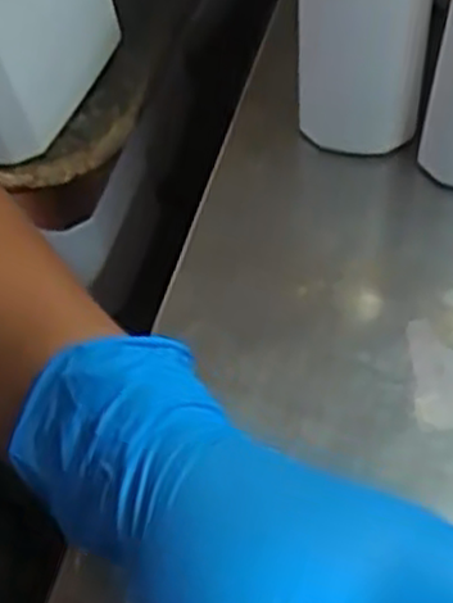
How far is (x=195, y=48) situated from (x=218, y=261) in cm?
35.2

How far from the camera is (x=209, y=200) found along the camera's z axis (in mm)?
396

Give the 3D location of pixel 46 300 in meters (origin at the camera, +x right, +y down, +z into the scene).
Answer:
(-0.058, 0.000, 0.285)

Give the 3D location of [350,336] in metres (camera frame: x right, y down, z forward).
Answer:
(0.049, 0.014, 0.352)

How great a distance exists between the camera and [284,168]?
40.3 centimetres

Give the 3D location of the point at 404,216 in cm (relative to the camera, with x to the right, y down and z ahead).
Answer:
(7.6, -3.6, 38.9)

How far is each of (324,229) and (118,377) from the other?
0.180 meters

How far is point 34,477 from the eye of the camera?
0.244m

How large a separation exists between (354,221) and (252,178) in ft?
0.162

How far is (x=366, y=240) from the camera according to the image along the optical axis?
1.254 feet

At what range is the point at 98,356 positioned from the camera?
0.796 feet

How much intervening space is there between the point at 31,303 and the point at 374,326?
0.140 meters

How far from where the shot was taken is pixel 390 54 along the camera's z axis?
16.38 inches

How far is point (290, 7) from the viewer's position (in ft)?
1.215

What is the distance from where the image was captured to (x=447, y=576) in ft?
0.577

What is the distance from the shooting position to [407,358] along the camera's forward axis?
34.4 centimetres
